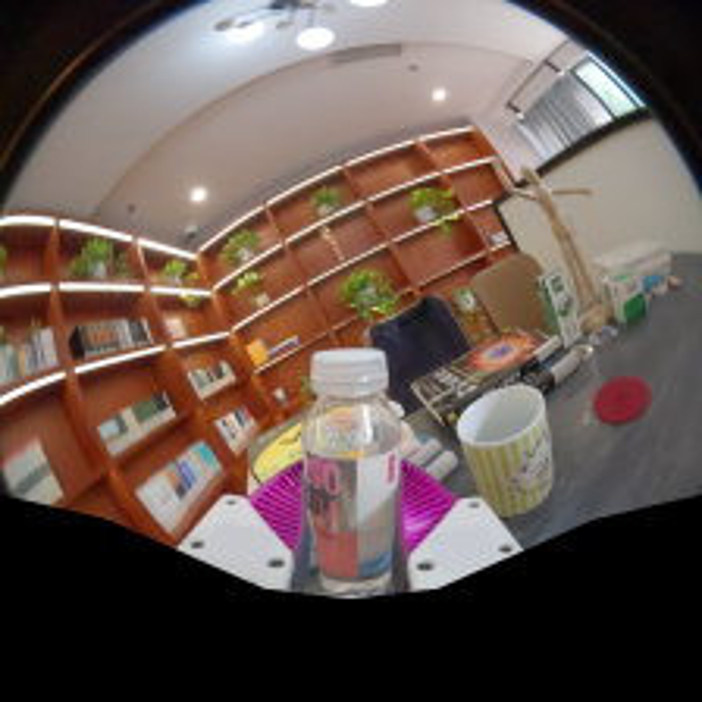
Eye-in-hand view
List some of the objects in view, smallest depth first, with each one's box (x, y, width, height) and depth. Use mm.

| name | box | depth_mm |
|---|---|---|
| yellow striped cup | [458, 385, 97, 132] | 226 |
| green and white box | [536, 270, 47, 78] | 355 |
| book | [411, 329, 150, 97] | 403 |
| brown chair | [470, 254, 78, 78] | 943 |
| dark blue chair | [367, 295, 103, 119] | 955 |
| green potted plant | [160, 260, 28, 25] | 1801 |
| green potted plant | [411, 188, 47, 50] | 2038 |
| green potted plant | [313, 185, 32, 31] | 2073 |
| green potted plant | [342, 270, 56, 53] | 2120 |
| green potted plant | [219, 229, 41, 37] | 2145 |
| green potted plant | [232, 270, 38, 37] | 2264 |
| wooden bookshelf | [0, 125, 514, 420] | 2454 |

